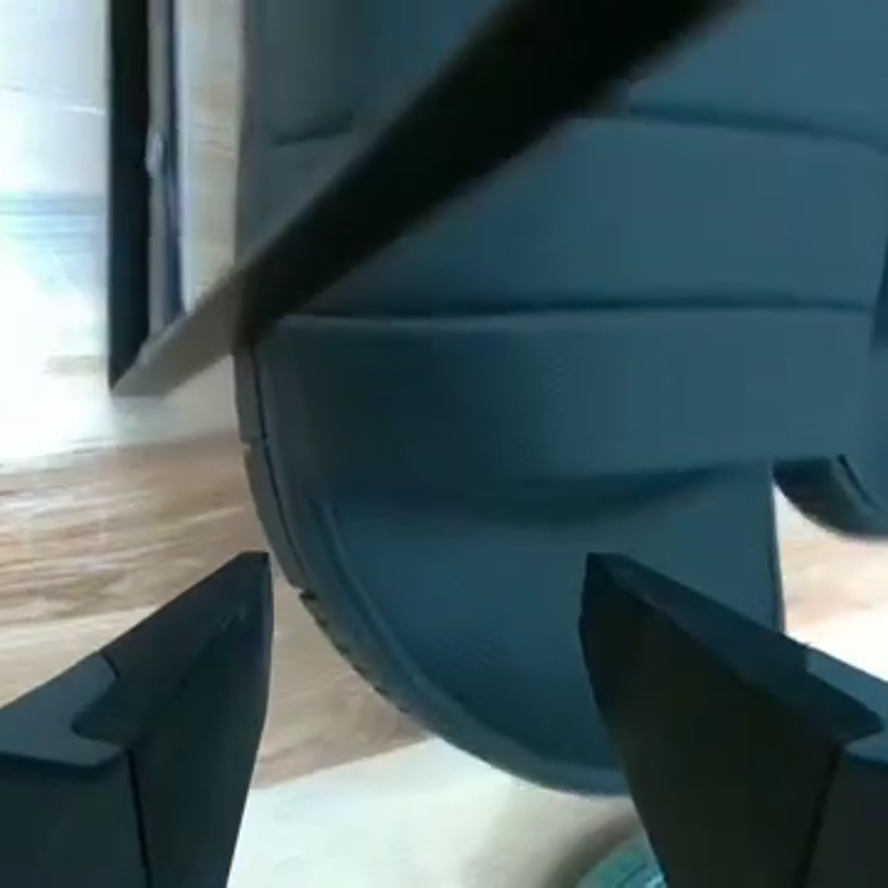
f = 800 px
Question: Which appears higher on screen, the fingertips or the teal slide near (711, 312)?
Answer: the teal slide near (711, 312)

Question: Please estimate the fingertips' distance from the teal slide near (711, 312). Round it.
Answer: roughly 5cm

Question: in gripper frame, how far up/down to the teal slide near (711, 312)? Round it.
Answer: up by 4cm

